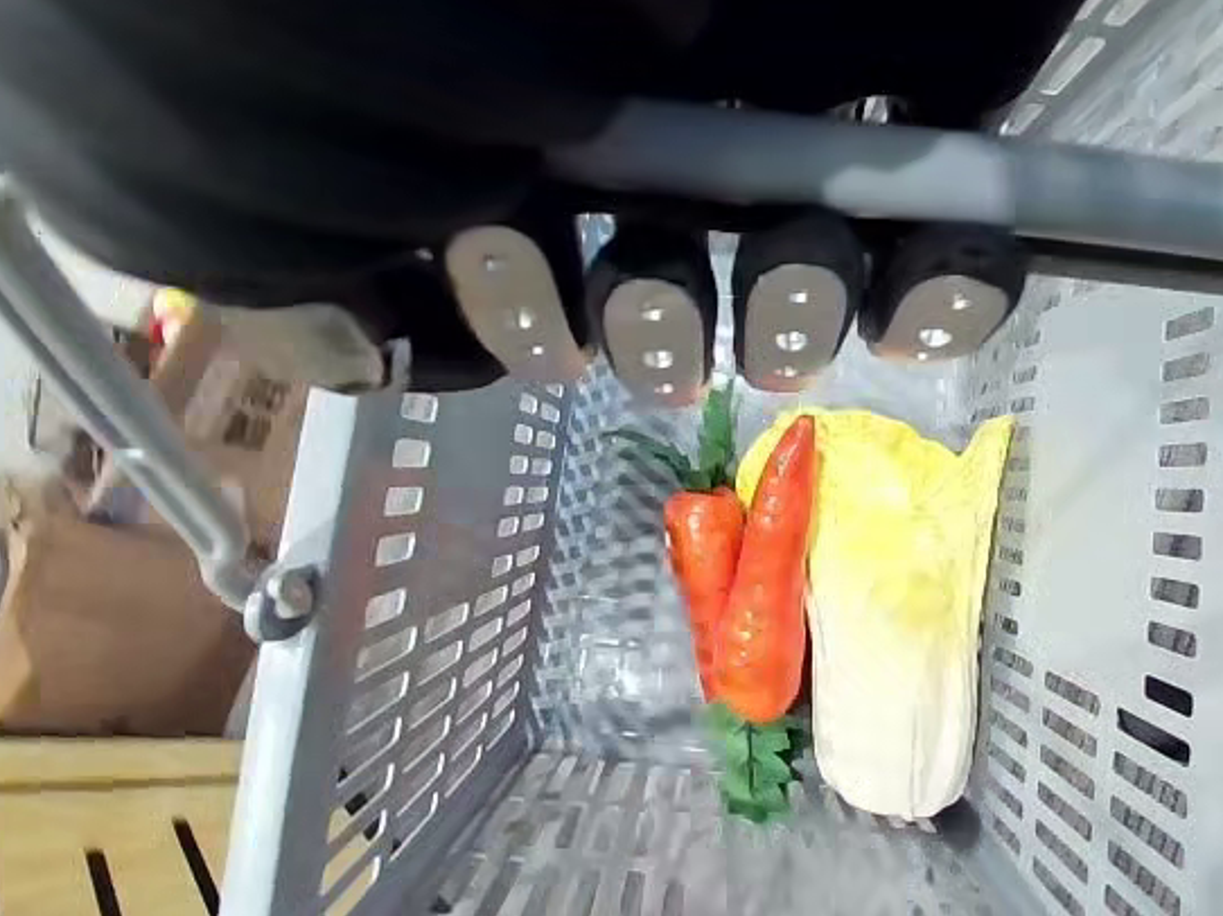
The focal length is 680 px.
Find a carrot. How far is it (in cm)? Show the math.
Pixel: (763, 626)
Opposite edges: (755, 723), (771, 457)
Size in pixels = √((771 - 755)² + (723 - 457)²) = 266 px
True size ≈ 11.6 cm
Depth = focal length · true size / size in pixels = 680 · 11.6 / 266 = 29.7 cm
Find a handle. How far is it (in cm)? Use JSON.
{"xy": [10, 265], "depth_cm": 7.8}
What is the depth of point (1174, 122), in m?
0.210
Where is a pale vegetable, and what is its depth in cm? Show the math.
Pixel: (903, 508)
Opposite edges: (833, 785), (879, 415)
Size in pixels = √((879 - 833)² + (785 - 415)²) = 373 px
True size ≈ 16.1 cm
Depth = focal length · true size / size in pixels = 680 · 16.1 / 373 = 29.4 cm
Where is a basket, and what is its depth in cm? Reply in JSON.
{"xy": [477, 745], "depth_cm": 26.9}
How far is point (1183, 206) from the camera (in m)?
0.072
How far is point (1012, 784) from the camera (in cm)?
26.0
